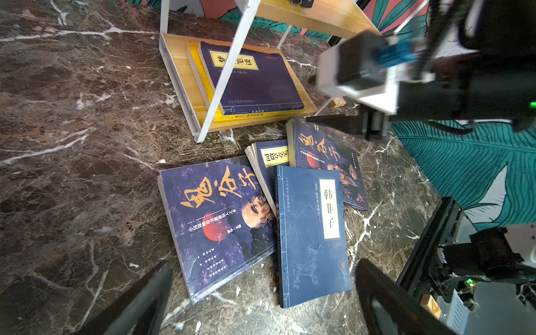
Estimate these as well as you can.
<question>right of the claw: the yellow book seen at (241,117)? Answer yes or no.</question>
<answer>no</answer>
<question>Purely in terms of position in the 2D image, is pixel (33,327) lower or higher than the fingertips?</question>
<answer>lower</answer>
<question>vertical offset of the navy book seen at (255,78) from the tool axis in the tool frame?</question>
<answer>6.0 centimetres up</answer>
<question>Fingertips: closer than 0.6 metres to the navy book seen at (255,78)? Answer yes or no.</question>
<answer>yes</answer>
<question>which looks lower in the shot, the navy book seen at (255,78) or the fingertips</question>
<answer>the fingertips</answer>
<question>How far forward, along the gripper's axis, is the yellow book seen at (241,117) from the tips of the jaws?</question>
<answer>approximately 26.1 centimetres</answer>
